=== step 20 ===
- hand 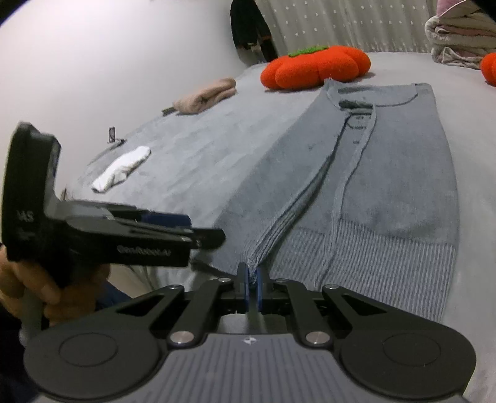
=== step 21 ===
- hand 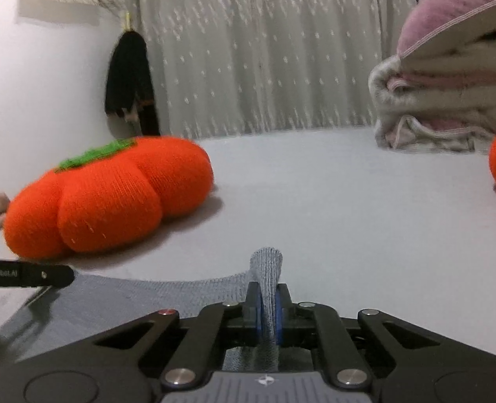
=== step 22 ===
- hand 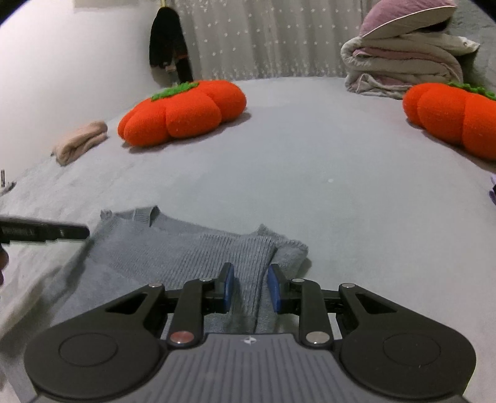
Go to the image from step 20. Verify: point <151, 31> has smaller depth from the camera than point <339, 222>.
nope
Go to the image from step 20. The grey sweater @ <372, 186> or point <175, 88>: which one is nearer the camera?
grey sweater @ <372, 186>
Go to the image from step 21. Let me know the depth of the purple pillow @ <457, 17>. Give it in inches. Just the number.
16.8
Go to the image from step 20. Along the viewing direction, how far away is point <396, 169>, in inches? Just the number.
7.8
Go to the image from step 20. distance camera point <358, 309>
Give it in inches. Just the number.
2.8
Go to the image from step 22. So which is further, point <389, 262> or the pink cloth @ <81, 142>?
pink cloth @ <81, 142>
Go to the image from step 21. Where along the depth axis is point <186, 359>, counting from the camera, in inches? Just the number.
2.4
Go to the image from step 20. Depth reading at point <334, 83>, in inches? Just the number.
18.8
